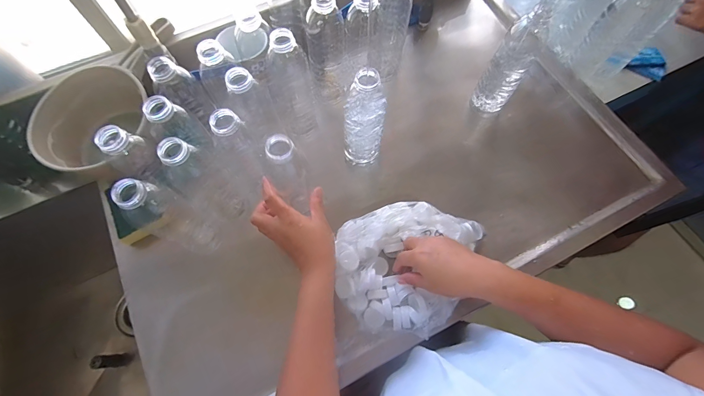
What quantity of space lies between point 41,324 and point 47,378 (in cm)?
11.8

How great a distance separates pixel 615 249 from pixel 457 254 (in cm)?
91.6

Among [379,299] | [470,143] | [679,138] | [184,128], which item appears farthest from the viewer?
[679,138]

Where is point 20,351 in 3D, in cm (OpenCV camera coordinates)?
(-72.3, 33.6, 72.6)

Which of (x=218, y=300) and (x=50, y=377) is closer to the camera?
(x=218, y=300)

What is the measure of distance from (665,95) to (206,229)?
54.02 inches

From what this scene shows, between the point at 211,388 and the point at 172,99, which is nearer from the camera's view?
the point at 172,99

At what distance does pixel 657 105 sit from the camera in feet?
3.55

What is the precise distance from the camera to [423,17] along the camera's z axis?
695 millimetres

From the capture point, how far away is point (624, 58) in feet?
2.18

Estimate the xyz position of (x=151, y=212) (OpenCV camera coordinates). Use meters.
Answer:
(-0.231, 0.017, 0.383)

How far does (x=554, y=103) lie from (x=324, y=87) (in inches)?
17.63

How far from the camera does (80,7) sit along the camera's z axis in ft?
1.76

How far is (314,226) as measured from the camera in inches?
17.35

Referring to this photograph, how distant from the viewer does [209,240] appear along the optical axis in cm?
53.5

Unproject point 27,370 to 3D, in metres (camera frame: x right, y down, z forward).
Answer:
(-0.704, 0.375, 0.722)

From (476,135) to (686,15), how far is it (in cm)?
43.1

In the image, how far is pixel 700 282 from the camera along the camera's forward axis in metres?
1.40

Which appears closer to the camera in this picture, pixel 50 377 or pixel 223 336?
pixel 223 336

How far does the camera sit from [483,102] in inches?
24.03

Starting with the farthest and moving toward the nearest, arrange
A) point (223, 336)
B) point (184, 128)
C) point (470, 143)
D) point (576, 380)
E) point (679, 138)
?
point (679, 138) > point (470, 143) > point (223, 336) > point (184, 128) > point (576, 380)

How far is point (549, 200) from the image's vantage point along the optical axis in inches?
22.88

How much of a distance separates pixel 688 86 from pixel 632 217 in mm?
736
